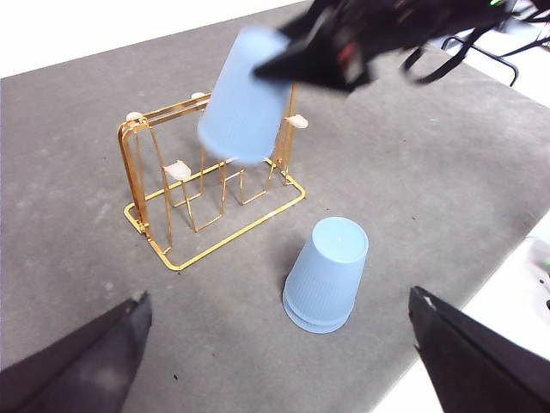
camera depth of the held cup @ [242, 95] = 0.309 m
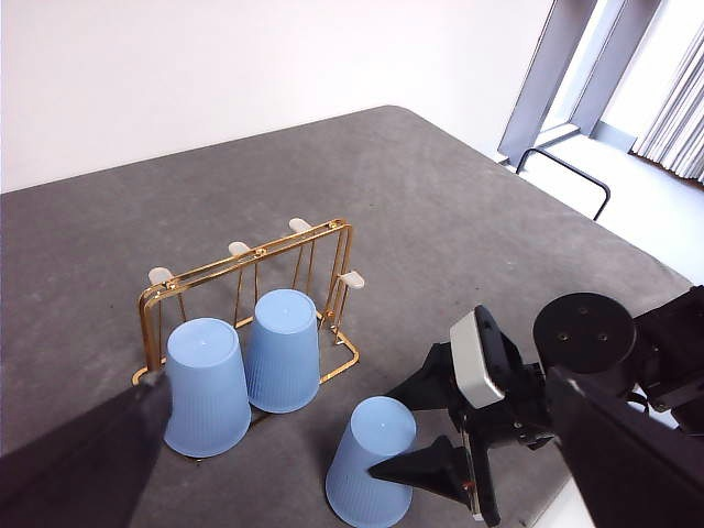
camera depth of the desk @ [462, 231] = 0.885 m
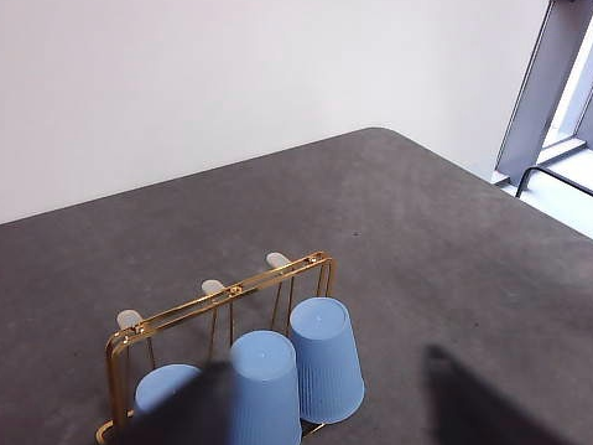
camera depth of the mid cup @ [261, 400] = 0.469 m
